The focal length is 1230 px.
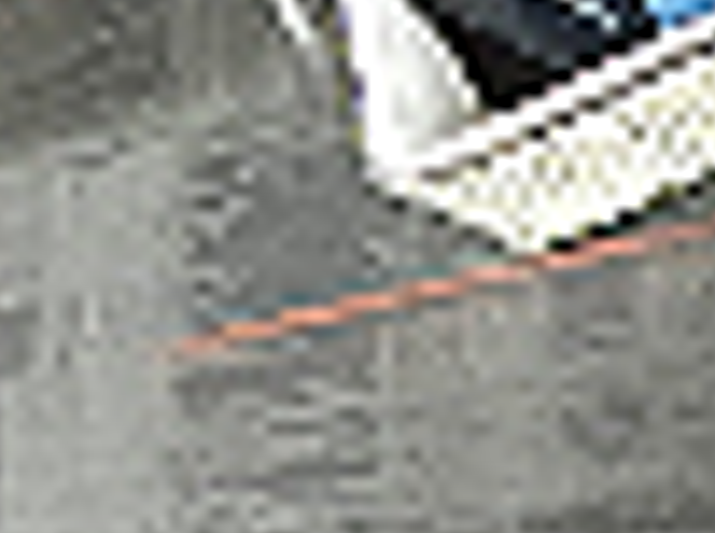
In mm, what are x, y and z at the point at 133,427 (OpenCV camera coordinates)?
(-189, 141, 1124)

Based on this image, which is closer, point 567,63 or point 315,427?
point 567,63

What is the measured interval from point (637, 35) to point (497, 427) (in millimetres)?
299

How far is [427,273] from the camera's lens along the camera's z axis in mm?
937

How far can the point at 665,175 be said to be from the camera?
0.773 meters

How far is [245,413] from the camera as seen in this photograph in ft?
3.402

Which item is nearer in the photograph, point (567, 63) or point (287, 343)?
point (567, 63)

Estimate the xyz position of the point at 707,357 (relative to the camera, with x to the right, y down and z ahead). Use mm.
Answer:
(228, 59, 770)

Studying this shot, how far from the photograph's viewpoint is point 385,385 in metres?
0.944

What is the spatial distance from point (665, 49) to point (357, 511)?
45.7 centimetres

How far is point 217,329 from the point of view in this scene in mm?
1077

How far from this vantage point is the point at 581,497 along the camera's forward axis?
0.813 metres

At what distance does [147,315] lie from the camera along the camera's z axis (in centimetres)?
113.9

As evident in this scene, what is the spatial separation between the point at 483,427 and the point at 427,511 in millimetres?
76

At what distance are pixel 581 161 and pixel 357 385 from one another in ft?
1.002

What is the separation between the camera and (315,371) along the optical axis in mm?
994

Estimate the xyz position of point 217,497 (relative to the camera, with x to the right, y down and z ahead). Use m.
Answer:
(-0.109, 0.189, 1.038)

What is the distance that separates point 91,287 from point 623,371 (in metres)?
0.573

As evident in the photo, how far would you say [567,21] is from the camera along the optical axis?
2.240ft

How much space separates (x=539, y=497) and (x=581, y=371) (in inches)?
3.62
